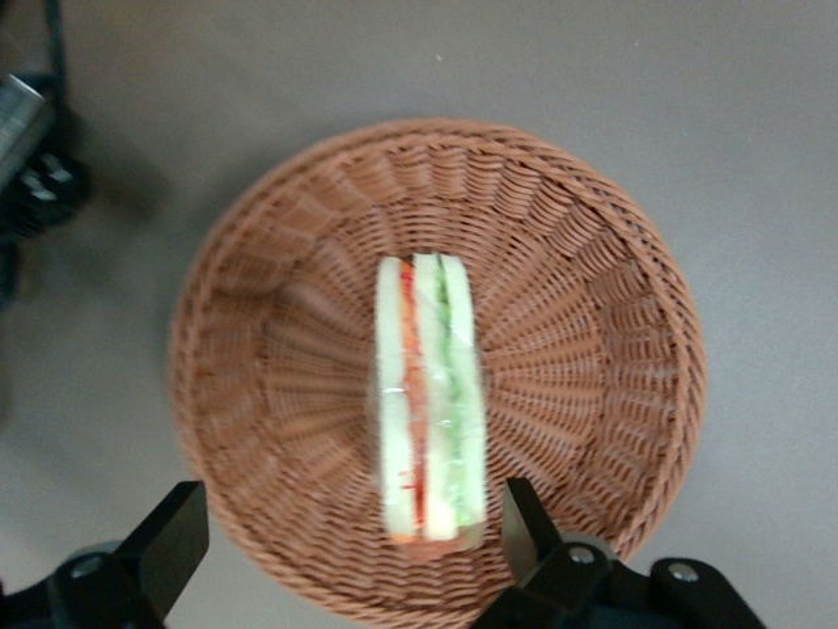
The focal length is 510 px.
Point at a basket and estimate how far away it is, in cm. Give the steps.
Pixel: (589, 300)
Opposite edges: (196, 468), (676, 266)
Size in pixels = sqrt((676 - 196)**2 + (468 - 266)**2) = 521 px
True size ~ 28.4 cm
Distance from the camera = focal length * true size / size in pixels = 510 * 28.4 / 521 = 27.8 cm
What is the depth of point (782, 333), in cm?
31.9
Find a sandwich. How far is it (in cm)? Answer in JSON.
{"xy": [427, 400], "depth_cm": 23.6}
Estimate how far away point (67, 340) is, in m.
0.337
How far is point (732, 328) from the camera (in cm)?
31.9
